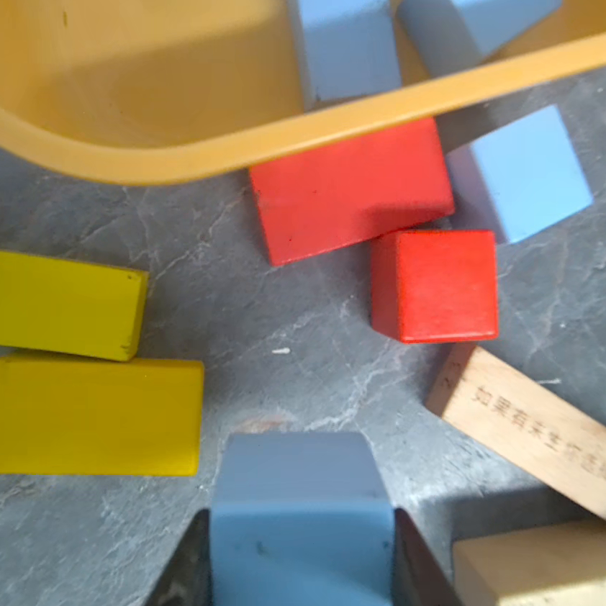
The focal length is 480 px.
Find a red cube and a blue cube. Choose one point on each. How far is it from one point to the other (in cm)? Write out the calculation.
Red cube: pixel (435, 303), depth ~ 13.4 cm
Blue cube: pixel (517, 171), depth ~ 13.8 cm
Gap in the image plane ~ 4.3 cm
Depth gap = 13.8 - 13.4 = 0.4 cm
Distance = sqrt(gap in the image plane**2 + depth gap**2) = sqrt(4.3**2 + 0.4**2) = 4.3 cm
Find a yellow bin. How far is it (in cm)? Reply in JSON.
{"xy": [128, 75], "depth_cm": 15.0}
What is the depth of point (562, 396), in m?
0.17
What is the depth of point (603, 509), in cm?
15.5
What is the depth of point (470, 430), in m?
0.15
